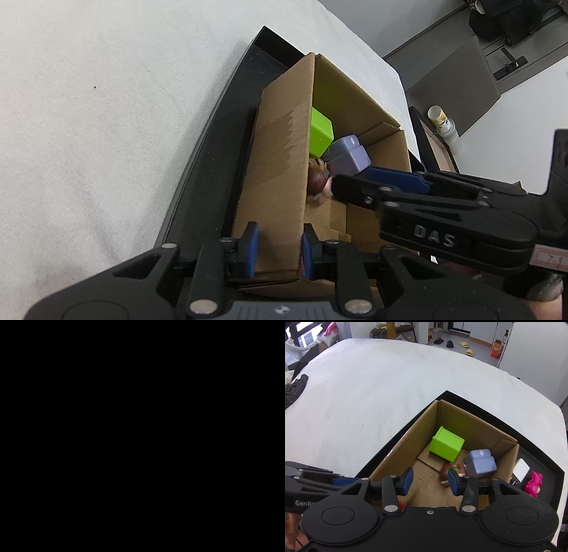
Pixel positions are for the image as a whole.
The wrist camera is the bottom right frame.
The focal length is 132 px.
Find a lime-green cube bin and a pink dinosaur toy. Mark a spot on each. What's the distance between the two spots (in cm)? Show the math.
Lime-green cube bin: pixel (446, 445), depth: about 22.3 cm
Pink dinosaur toy: pixel (533, 484), depth: about 21.1 cm
Difference in the image plane: about 21.8 cm
Depth difference = 22.3 - 21.1 = 1.2 cm
Straight-line distance = sqrt(difference in the image plane^2 + depth difference^2) = sqrt(21.8^2 + 1.2^2) = 21.8 cm
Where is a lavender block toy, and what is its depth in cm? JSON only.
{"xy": [479, 463], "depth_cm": 20.9}
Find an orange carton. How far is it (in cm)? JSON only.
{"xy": [496, 348], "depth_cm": 151.0}
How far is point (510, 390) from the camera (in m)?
0.427
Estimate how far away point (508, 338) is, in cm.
94.5
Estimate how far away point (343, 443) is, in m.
0.277
